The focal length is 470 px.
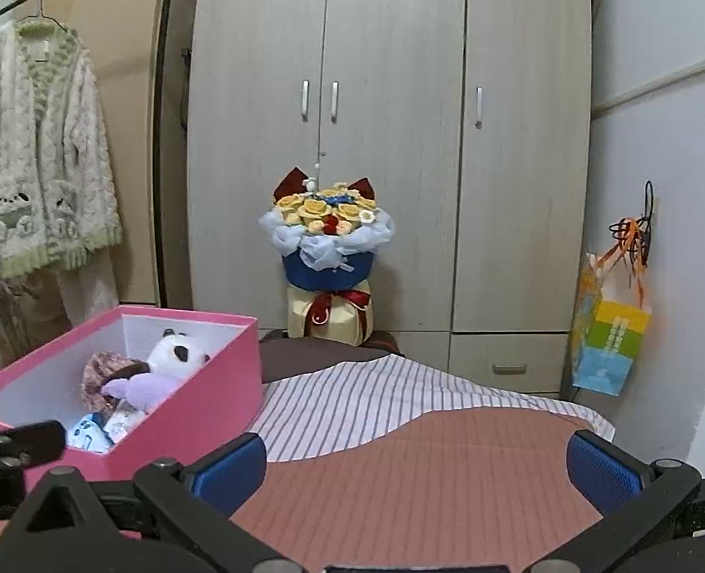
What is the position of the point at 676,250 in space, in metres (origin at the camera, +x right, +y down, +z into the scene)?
(0.575, -0.078, 0.702)

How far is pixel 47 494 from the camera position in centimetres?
6.9

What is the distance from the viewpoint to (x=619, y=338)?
0.768m

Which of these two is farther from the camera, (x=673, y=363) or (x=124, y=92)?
(x=124, y=92)

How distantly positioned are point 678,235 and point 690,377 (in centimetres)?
25.9

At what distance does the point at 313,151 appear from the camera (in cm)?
114.8

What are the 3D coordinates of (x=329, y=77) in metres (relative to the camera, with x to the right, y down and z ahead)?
(-0.068, -0.521, 1.100)

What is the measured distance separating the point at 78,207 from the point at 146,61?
0.466 metres

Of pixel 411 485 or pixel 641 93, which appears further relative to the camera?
pixel 641 93

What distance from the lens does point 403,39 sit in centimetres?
106.6

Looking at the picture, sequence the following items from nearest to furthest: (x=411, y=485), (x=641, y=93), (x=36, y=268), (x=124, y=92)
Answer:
(x=411, y=485) < (x=641, y=93) < (x=36, y=268) < (x=124, y=92)

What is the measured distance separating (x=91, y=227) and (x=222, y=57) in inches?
22.42

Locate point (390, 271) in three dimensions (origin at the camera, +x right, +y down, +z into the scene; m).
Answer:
(0.097, -0.040, 1.213)

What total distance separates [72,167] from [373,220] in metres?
0.863

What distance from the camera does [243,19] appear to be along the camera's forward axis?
106.9 centimetres

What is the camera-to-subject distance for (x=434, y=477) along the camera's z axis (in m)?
0.419

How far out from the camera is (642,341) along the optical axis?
806 mm

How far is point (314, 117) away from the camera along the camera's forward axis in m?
1.127

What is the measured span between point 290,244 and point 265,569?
0.879m

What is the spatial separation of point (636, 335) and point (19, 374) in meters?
0.931

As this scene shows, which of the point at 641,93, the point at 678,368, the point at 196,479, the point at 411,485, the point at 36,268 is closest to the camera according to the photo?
the point at 196,479

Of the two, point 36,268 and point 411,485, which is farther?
point 36,268

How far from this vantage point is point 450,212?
3.834ft
